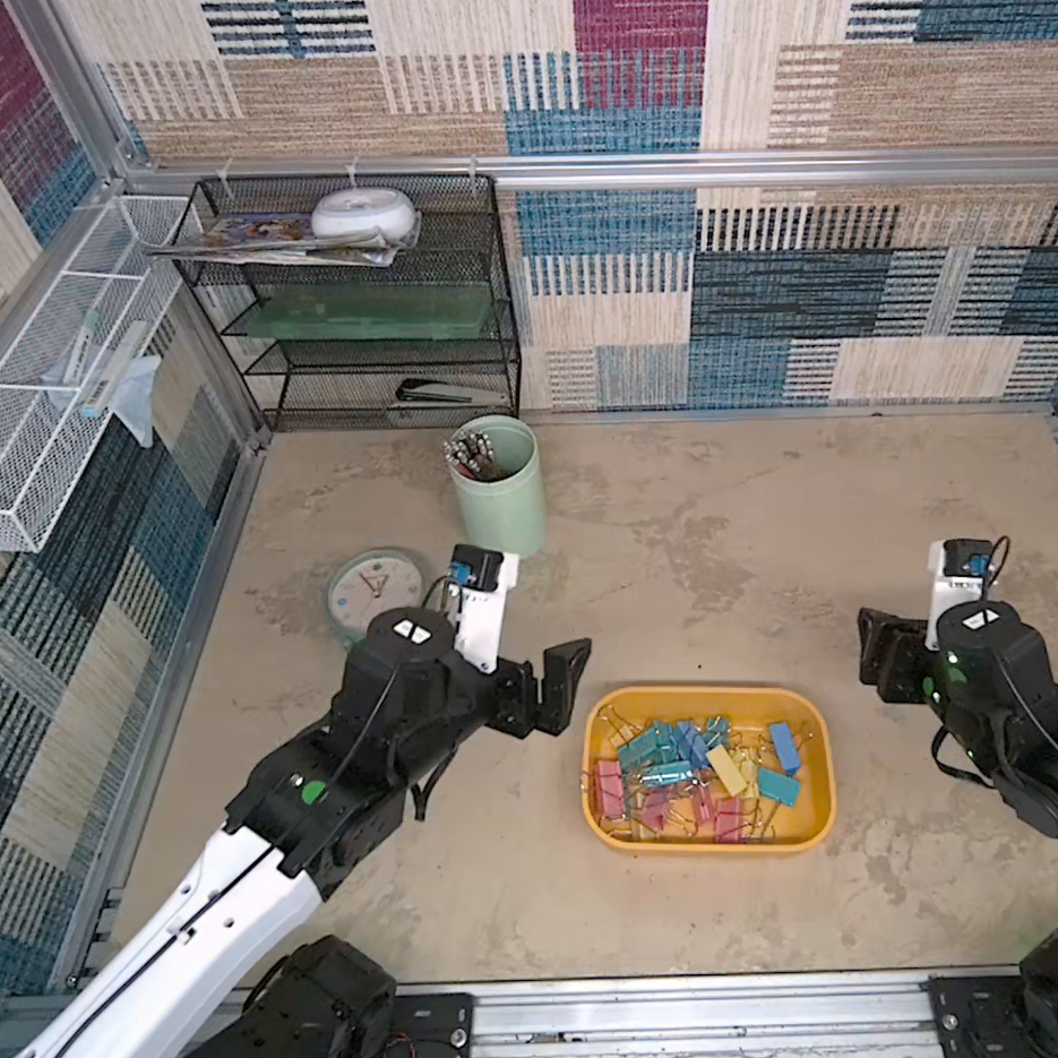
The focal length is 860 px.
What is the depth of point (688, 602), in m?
1.04
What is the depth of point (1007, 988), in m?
0.77
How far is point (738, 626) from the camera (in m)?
1.02
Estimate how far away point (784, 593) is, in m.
1.04
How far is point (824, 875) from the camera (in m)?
0.84
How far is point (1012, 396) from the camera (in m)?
1.26
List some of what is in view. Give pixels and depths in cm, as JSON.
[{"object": "pink binder clip", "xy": [611, 783], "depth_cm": 86.6}, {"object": "pens in cup", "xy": [471, 454], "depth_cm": 95.5}]
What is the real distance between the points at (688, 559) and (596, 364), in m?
0.32
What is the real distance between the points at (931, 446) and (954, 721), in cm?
63.0
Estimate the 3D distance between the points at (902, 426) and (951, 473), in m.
0.11
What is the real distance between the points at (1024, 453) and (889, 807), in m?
0.57
